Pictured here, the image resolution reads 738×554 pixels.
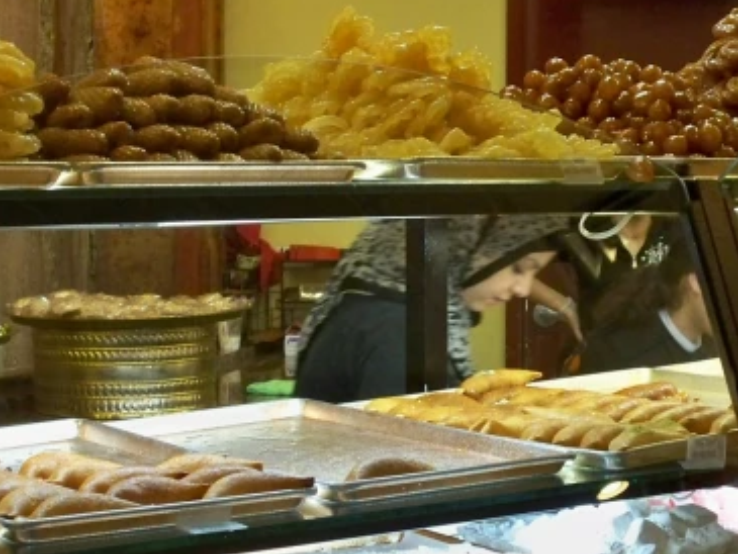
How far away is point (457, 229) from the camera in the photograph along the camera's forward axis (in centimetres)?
285

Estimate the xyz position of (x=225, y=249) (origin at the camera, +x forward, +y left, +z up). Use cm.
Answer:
(248, 21, 4)

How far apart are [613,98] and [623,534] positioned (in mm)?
1004

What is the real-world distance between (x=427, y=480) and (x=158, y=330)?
1.58 ft

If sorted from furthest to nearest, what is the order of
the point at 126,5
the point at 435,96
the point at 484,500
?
the point at 126,5, the point at 435,96, the point at 484,500

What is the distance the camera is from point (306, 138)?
2.41 meters

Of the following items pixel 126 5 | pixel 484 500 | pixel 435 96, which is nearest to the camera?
pixel 484 500

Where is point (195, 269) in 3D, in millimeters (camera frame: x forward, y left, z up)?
(2480, 249, 10)

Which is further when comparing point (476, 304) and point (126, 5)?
point (126, 5)

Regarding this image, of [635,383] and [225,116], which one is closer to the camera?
[225,116]

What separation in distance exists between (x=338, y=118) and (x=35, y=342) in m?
0.58

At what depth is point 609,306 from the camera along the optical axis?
2.80 metres

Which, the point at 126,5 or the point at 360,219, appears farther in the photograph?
the point at 126,5

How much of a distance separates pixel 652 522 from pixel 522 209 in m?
0.53

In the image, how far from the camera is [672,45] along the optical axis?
800 cm

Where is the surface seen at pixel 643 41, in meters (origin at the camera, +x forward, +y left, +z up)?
(7.99, -1.25, 1.07)

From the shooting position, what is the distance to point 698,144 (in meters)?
3.01

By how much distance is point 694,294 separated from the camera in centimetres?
252

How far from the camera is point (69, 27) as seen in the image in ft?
21.7

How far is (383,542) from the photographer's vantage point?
267 centimetres

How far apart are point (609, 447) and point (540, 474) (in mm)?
130

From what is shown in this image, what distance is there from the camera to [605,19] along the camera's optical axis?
26.2 ft

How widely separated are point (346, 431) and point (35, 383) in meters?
0.48
